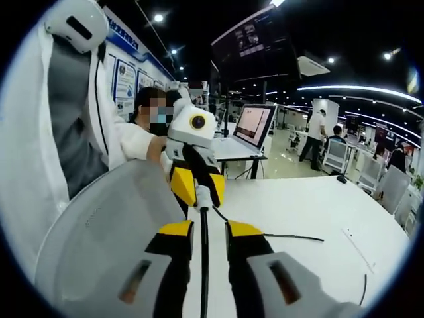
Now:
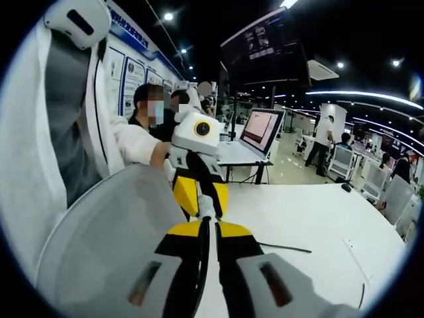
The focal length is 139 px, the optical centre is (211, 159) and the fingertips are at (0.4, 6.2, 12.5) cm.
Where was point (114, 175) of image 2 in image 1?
[112, 171]
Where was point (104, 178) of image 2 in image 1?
[103, 173]
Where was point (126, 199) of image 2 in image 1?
[125, 193]
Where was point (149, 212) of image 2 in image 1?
[147, 207]
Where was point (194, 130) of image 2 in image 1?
[190, 123]
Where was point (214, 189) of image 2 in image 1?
[211, 180]
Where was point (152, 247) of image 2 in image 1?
[143, 246]
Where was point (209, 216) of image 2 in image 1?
[207, 206]
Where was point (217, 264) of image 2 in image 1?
[227, 263]
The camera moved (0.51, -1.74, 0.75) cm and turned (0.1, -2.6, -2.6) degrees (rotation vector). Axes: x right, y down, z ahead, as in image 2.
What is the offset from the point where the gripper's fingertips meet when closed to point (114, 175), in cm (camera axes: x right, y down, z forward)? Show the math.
Match in image 1: (112, 171)
Lens distortion: too large to triangulate
Depth ≈ 21.6 cm
Right of the camera ≈ -18.5 cm
Down from the camera ≈ 3.1 cm
From the fingertips = (right, down, depth) - fingertips = (-18.5, 3.1, 21.6) - (0.4, 6.2, 12.5) = (-18.9, -3.1, 9.1) cm
Would the fingertips close on that exact spot? no
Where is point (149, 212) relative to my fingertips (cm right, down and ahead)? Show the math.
Match in image 1: (147, 207)
Lens distortion: too large to triangulate
Depth ≈ 28.3 cm
Right of the camera ≈ -14.4 cm
Down from the camera ≈ 12.4 cm
From the fingertips = (right, down, depth) - fingertips = (-14.4, 12.4, 28.3) - (0.4, 6.2, 12.5) = (-14.8, 6.2, 15.8) cm
Would the fingertips close on that exact spot? no
